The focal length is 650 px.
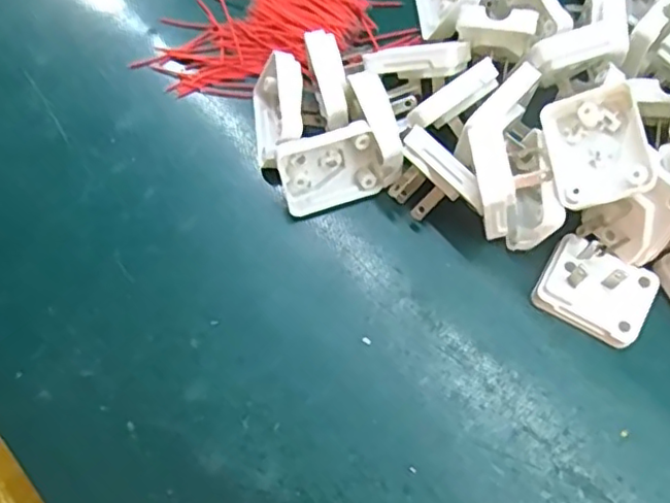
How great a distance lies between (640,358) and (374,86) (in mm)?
175

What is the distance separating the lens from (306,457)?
0.28 m

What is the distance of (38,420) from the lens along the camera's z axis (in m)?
0.29

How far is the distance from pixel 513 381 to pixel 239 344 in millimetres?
125

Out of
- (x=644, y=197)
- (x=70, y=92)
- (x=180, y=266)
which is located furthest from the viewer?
(x=70, y=92)

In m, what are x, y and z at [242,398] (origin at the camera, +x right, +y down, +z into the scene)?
(-0.041, 0.065, 0.291)

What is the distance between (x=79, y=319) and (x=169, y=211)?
0.07 metres

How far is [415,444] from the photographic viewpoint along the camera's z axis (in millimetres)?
283

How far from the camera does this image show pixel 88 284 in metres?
0.31

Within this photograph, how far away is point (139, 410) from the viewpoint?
29.0 cm

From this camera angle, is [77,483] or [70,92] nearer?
[77,483]

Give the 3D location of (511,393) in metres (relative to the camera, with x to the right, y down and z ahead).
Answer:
(0.079, 0.063, 0.291)

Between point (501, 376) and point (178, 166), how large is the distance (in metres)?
0.19

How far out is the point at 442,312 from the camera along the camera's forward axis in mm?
304

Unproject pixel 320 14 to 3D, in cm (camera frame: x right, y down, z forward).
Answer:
(-0.8, -12.8, 35.5)

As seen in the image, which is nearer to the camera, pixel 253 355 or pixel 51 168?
pixel 253 355

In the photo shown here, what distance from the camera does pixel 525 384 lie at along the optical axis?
11.48 inches

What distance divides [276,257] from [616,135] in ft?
0.54

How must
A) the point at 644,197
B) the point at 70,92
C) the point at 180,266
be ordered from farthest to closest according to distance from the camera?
1. the point at 70,92
2. the point at 180,266
3. the point at 644,197

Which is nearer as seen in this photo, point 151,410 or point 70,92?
point 151,410

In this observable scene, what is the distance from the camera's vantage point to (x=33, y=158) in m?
0.33

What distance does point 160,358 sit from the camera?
29.8 cm

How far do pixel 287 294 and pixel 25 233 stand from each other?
0.13m
